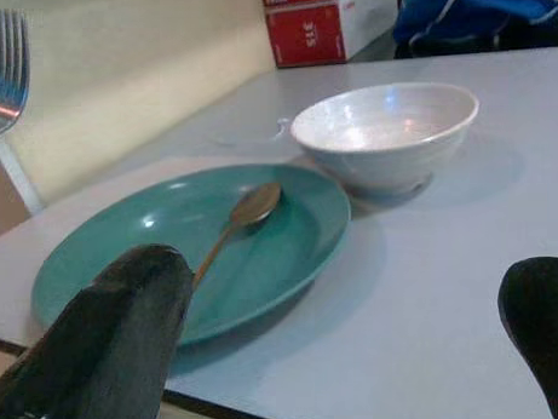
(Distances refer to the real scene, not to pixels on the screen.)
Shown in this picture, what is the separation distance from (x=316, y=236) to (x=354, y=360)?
10.4 centimetres

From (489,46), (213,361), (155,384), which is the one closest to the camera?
(155,384)

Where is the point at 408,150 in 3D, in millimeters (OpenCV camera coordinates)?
(90, -40, 336)

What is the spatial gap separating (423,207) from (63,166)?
446 millimetres

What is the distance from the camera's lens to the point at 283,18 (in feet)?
3.02

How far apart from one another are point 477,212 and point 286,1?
0.68 m

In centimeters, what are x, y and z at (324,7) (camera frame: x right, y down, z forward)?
(8.2, -35.4, 87.9)

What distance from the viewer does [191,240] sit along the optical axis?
39.2 cm

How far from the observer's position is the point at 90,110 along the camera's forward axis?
0.65 m

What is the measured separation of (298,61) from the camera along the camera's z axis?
944 mm

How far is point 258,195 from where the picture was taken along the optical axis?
1.289ft

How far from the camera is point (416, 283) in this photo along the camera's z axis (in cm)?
29.7

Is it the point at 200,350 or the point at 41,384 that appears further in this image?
the point at 200,350

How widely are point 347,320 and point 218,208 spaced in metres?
0.18

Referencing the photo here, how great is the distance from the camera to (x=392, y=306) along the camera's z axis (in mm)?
284

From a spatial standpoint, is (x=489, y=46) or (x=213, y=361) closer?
(x=213, y=361)

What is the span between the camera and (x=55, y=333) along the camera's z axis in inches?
2.69

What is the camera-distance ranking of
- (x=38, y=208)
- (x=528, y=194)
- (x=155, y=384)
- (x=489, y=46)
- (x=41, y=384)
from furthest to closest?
(x=489, y=46) > (x=38, y=208) > (x=528, y=194) > (x=155, y=384) > (x=41, y=384)

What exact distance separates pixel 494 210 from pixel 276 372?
7.90 inches

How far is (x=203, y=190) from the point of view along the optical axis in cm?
43.4

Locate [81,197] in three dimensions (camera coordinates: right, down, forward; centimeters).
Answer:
(-22.5, -1.2, 58.2)

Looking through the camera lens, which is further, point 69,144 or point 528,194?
point 69,144
